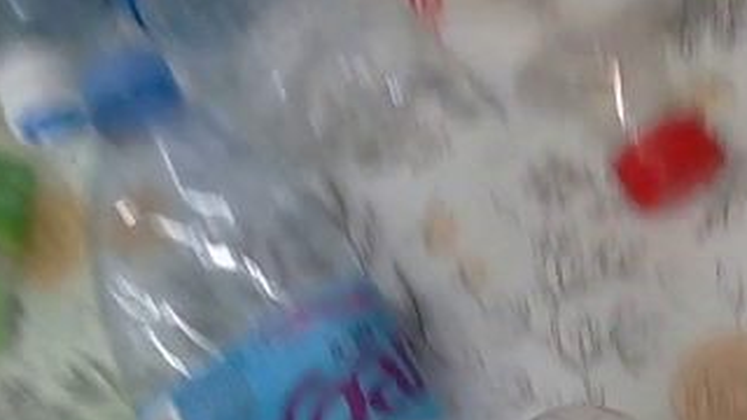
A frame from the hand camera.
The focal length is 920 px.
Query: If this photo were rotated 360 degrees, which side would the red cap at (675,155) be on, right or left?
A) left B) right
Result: B) right
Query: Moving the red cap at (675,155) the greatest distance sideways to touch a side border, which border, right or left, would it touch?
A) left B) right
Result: A) left
